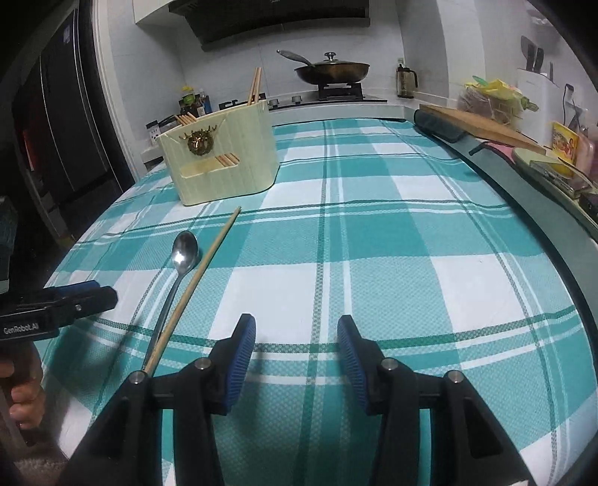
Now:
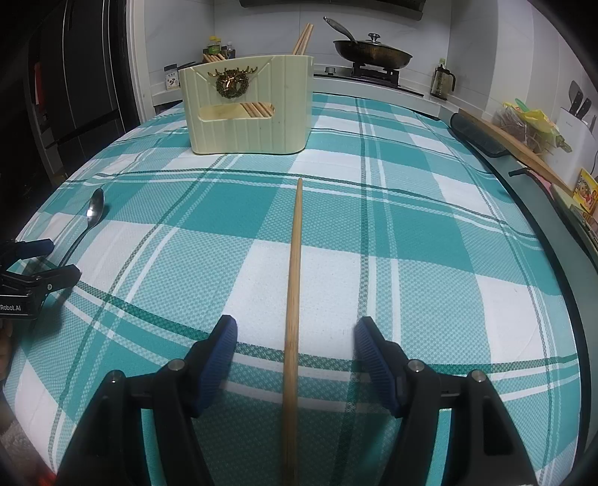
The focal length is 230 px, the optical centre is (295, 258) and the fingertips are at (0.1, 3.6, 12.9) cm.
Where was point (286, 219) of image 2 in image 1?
[257, 247]
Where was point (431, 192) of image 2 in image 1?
[387, 194]
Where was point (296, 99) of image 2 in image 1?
[254, 144]
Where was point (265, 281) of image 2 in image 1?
[243, 297]
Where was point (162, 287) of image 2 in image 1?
[169, 313]
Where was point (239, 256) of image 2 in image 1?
[223, 281]
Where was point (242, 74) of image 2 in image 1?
[206, 134]
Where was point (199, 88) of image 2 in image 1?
[175, 151]
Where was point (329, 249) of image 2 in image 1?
[291, 264]
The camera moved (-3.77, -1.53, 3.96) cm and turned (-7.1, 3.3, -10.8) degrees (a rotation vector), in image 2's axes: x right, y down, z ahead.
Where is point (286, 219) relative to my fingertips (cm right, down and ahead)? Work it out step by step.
In image 1: (257, 247)
Lens distortion: small
Corrected for the turn = (257, 247) rotated by (7.1, -3.3, 10.8) degrees = (248, 210)
Disparity in x = 248 - 286 = -38 px
Pixels from centre = 248 - 295 = -47 px
Depth = (focal length · move right - pixels from centre · move ahead) / disparity = (230 · (-3.77) - (-47) · 3.96) / (-38) = (-867.1 - (-186.12)) / (-38) = -680.98 / (-38) = 17.9 cm
Right of the camera = (x - centre x) · depth / focal length = (286 - 295) · 17.9 / 230 = -0.7 cm
Down from the camera = (y - centre y) · depth / focal length = (219 - 258) · 17.9 / 230 = -3.0 cm
From the fingertips = (right, down, depth) - fingertips = (-0.7, -3.0, 17.9) - (0.1, 3.6, 12.9) = (-0.8, -6.6, 5.0) cm
Between the fingers? no
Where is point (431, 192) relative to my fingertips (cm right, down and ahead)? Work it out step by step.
In image 1: (387, 194)
Lens distortion: too large to triangulate
Depth by eye ≈ 21.9 cm
Right of the camera ≈ 15.3 cm
Down from the camera ≈ -7.5 cm
From the fingertips = (right, down, depth) - fingertips = (15.3, -7.5, 21.9) - (0.1, 3.6, 12.9) = (15.2, -11.1, 9.0) cm
Between the fingers? no
